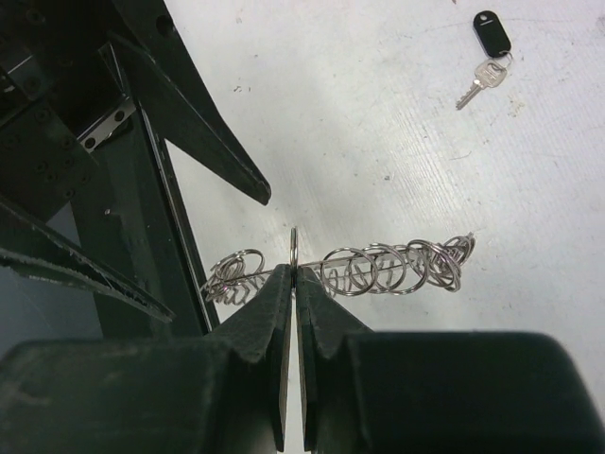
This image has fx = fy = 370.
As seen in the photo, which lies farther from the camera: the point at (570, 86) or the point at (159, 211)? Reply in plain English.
That's the point at (159, 211).

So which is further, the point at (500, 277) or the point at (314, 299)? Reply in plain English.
Farther: the point at (500, 277)

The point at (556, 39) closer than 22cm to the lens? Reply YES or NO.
NO

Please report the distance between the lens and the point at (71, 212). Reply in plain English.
That's 48.2cm.

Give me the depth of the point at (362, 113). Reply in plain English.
Depth: 37.6cm.

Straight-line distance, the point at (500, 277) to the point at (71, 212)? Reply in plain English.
Best guess: 50.4cm.

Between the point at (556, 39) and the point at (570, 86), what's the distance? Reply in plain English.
Approximately 4.5cm.

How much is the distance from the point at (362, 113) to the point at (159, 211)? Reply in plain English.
That's roughly 25.9cm.

